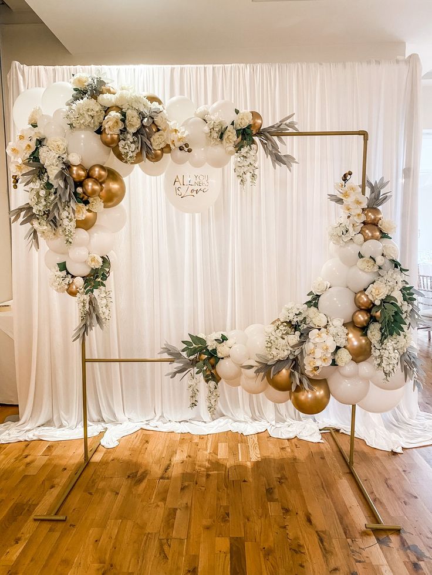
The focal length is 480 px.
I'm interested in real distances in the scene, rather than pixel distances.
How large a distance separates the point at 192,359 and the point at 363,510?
1.17 metres

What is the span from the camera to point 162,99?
343cm

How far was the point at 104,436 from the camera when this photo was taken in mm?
3338

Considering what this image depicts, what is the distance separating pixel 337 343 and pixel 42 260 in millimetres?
2188

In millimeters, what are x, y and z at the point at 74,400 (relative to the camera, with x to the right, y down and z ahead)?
(-1040, 831, 3557)

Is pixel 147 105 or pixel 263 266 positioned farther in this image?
pixel 263 266

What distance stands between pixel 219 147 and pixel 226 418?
6.55ft

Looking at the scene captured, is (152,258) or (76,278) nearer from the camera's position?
(76,278)

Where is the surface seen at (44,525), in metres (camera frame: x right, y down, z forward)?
(-0.83, 1.16, 2.36)

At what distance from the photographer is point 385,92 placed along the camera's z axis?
339cm

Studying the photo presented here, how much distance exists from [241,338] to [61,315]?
4.99 ft

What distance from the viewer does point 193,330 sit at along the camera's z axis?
11.8ft

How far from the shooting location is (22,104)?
2.66 meters

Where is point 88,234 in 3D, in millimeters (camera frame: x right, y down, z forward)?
(-669, -278, 2553)

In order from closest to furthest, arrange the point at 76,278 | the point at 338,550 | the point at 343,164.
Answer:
the point at 338,550 < the point at 76,278 < the point at 343,164

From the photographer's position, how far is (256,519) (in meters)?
2.38

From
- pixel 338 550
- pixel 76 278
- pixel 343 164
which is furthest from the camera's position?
pixel 343 164

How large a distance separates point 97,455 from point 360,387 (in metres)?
1.73

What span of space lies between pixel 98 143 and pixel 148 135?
256 millimetres

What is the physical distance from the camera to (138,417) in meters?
3.61

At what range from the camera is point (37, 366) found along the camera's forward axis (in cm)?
357

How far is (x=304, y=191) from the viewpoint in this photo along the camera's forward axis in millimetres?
3445

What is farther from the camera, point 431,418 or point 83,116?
point 431,418
